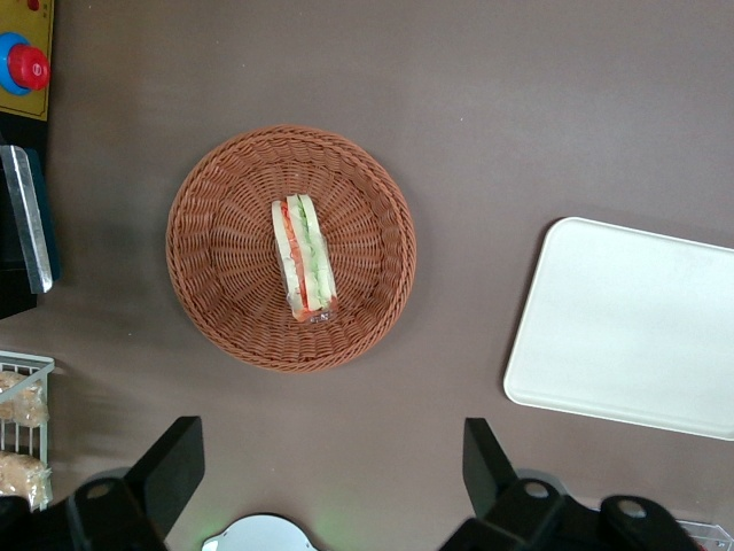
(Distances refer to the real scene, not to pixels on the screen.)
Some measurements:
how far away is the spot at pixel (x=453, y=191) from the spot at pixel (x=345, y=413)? I'd say 339 mm.
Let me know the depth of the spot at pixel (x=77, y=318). 594 mm from the camera.
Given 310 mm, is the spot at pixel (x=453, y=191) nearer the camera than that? No
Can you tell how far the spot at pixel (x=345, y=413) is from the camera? It's roughly 630 mm from the lens.
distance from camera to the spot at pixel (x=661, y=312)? The depth is 596 mm.
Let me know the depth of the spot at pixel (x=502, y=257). Approximately 579 mm.
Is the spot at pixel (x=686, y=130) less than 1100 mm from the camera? Yes
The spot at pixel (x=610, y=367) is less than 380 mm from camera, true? No
